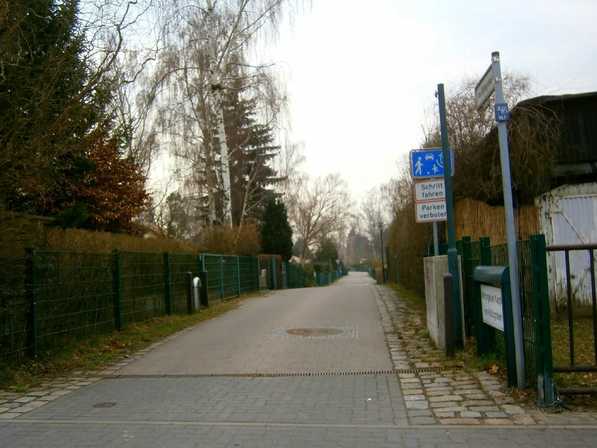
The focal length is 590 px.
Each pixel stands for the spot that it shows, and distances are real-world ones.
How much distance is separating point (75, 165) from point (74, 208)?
1.13 m

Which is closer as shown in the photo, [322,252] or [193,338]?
[193,338]

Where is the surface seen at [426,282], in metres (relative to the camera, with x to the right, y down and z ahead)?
(2.22, 1.01, 10.18)

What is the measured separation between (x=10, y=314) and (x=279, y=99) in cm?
1985

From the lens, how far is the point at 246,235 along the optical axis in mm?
28038

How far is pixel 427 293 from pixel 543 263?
4.69 m

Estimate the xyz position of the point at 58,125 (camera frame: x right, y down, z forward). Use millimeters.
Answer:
(-4008, -1654, 9937)

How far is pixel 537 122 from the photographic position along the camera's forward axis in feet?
37.0

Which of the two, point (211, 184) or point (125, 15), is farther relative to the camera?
point (211, 184)

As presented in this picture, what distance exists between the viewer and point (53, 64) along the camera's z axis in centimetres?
1028

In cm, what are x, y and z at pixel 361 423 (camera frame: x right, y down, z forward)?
(60, 191, 562)

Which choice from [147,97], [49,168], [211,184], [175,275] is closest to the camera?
[49,168]

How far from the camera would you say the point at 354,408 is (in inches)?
243

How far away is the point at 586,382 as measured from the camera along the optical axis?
6.38 m

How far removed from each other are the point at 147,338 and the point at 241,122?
21125 millimetres

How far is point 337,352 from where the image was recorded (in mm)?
9472

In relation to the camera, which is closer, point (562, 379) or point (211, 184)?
point (562, 379)

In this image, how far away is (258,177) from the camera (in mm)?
34694

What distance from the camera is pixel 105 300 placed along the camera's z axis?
1111 centimetres

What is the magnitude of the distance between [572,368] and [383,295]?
16.4 meters

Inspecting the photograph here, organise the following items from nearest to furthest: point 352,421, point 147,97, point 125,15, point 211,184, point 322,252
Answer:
point 352,421 < point 125,15 < point 147,97 < point 211,184 < point 322,252

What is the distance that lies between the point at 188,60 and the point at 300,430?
21.9 meters

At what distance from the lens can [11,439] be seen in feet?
17.7
